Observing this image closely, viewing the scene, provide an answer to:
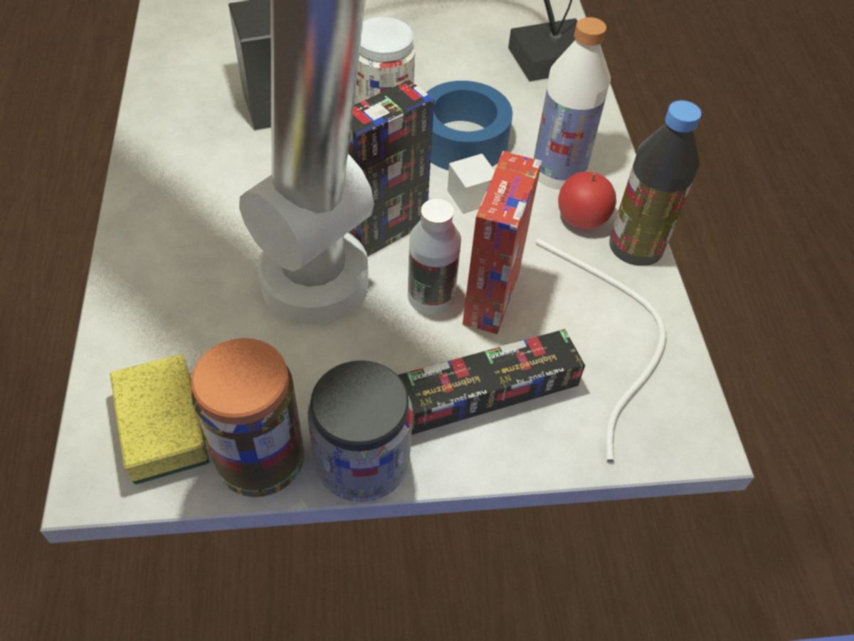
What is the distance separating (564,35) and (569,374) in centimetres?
53.9

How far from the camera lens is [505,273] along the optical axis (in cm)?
77.0

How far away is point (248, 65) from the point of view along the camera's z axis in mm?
943

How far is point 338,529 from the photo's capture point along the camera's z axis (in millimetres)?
1698

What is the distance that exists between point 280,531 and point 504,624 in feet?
1.59

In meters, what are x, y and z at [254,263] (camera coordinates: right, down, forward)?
(-0.186, -0.062, 0.891)

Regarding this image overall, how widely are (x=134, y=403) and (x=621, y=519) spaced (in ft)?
4.09

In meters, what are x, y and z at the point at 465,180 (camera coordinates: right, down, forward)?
(0.043, -0.155, 0.921)

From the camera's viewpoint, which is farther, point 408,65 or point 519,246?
point 408,65

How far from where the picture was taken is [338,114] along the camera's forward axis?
0.65 meters

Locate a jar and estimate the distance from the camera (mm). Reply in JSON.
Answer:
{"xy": [360, 430], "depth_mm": 654}

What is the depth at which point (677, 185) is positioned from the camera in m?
0.81

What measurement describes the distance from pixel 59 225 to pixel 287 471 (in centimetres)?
172.0

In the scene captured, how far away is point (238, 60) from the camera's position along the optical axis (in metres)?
1.00

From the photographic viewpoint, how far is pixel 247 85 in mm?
963

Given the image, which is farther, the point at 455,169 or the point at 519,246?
the point at 455,169

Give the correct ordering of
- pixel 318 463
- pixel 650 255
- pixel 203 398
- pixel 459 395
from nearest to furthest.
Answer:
pixel 203 398, pixel 318 463, pixel 459 395, pixel 650 255

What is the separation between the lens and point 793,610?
1637mm
